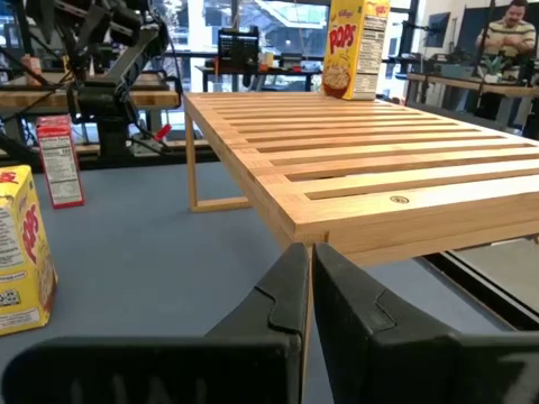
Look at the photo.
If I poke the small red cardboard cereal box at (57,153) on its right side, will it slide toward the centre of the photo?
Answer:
no
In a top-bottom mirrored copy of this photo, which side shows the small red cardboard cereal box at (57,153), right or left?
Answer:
left
